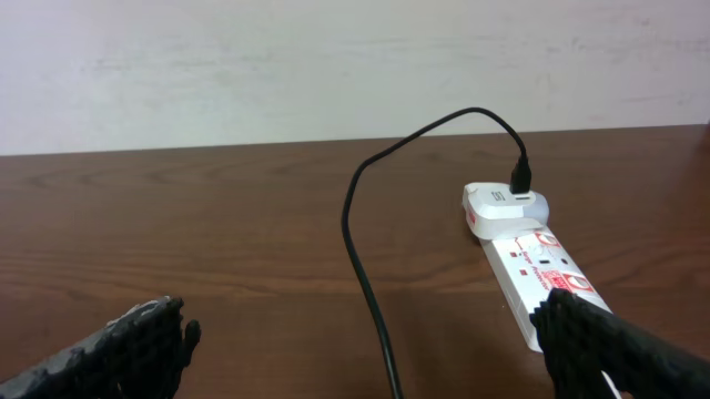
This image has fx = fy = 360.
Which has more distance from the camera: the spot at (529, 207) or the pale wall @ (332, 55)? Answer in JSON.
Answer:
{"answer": "pale wall @ (332, 55)"}
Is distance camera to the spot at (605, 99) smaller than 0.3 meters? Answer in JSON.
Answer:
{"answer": false}
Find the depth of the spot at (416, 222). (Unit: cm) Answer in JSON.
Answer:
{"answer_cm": 40.9}
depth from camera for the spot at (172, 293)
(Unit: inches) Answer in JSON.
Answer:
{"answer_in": 13.2}
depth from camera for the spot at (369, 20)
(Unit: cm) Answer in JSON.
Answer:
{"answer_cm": 53.2}
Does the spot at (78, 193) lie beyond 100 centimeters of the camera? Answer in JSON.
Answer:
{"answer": false}
